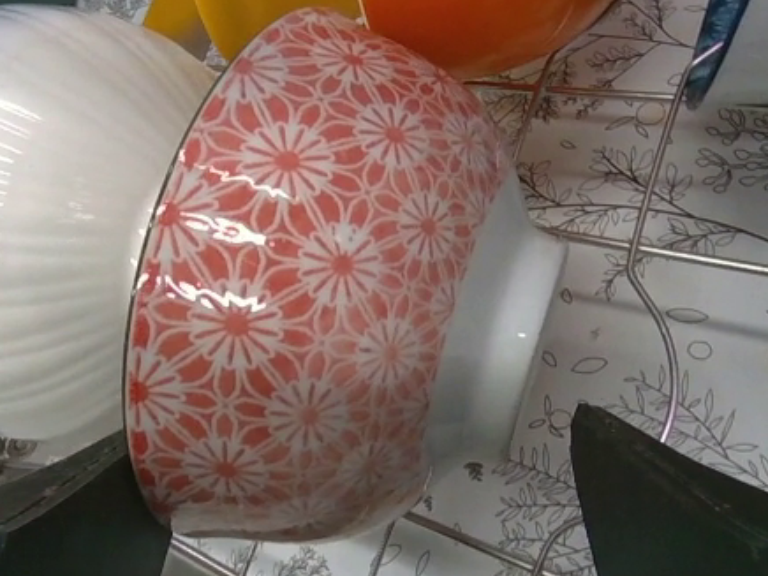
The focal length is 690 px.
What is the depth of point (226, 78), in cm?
10.8
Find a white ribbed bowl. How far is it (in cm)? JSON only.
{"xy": [2, 161], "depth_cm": 13.8}
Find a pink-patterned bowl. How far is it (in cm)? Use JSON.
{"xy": [339, 173], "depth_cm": 10.5}
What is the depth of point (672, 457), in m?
0.113
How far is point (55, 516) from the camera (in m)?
0.091
